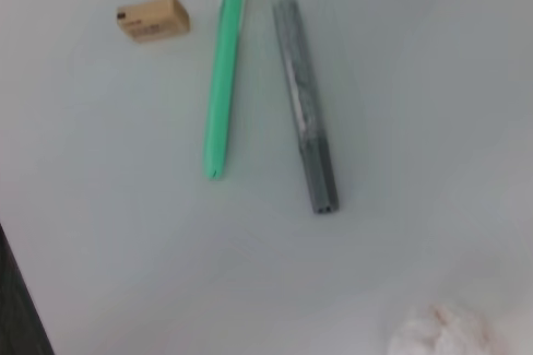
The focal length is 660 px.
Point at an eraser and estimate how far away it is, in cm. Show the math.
Position in the image: (153, 18)
Edges: (120, 28), (187, 13)
Apparent size = √((187 - 120)² + (28 - 13)²) = 69 px
Physical size ≈ 3.6 cm
Distance from the camera = focal length × physical size / apparent size = 660 × 3.6 / 69 = 34.4 cm
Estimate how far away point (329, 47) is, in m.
0.333
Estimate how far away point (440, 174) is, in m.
0.294
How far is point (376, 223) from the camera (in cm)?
29.3
